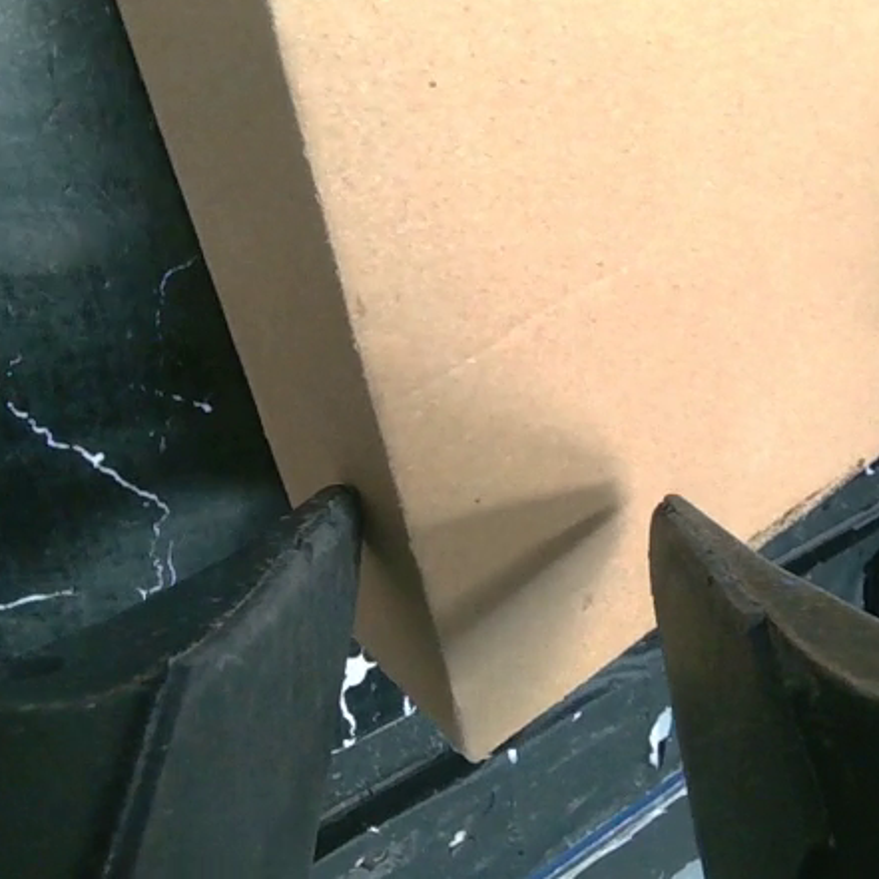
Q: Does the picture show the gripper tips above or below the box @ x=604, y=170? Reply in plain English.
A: The gripper tips appear below the box @ x=604, y=170 in the picture.
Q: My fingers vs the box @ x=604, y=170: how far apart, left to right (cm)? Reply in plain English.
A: Centering the tool tip on the box @ x=604, y=170 calls for a sideways translation of 1.6 centimeters right.
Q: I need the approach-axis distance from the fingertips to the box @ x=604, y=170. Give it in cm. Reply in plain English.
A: To be level with the box @ x=604, y=170, the gripper must still advance 2.9 centimeters.
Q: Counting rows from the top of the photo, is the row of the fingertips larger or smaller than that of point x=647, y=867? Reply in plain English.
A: The row number is smaller for the fingertips.
